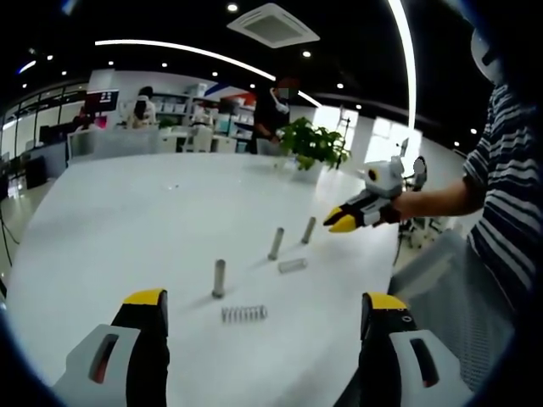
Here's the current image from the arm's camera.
[INFO] greater camera distance (the surface at <256, 80>, the surface at <251, 344>): the surface at <256, 80>
[INFO] the surface at <249, 179> distance from lens: 74 cm
[INFO] extra camera distance the surface at <399, 218> compared to the surface at <153, 249>: 6 cm
[INFO] camera range to the surface at <356, 97>: 371 cm
[INFO] the surface at <211, 98> distance to camera: 448 cm
